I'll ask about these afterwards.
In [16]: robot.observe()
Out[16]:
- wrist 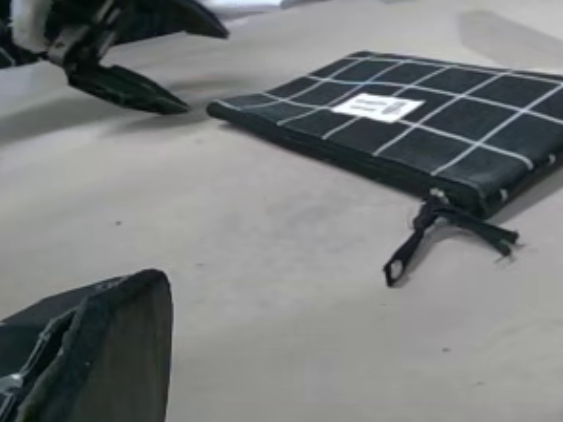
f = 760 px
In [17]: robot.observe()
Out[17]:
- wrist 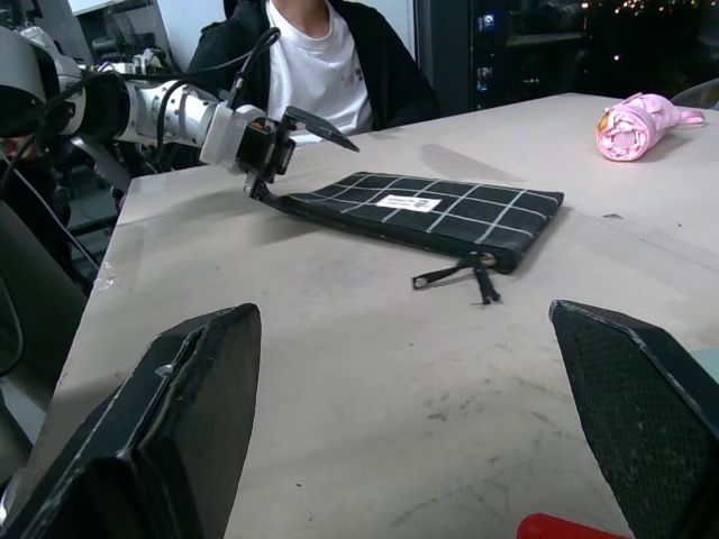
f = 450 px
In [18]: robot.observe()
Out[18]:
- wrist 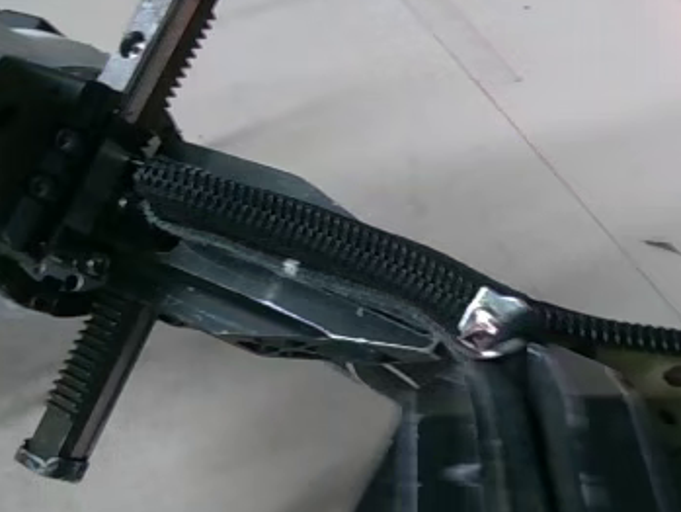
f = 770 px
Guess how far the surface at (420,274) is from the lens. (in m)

0.102 m

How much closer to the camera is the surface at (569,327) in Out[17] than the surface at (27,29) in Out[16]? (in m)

0.380 m

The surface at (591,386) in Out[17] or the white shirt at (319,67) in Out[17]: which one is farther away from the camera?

the white shirt at (319,67) in Out[17]

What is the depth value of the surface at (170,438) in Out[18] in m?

0.258 m

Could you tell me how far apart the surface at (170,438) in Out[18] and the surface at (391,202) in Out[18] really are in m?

0.127 m

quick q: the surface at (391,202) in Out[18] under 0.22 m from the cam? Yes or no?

no

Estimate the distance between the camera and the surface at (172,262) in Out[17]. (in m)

0.390 m

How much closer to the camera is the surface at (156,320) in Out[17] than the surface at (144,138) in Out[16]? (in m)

0.164 m

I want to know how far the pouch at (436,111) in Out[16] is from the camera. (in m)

0.390 m

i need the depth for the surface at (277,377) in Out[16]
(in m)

0.250 m

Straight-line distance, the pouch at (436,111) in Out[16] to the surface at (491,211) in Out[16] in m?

0.093 m

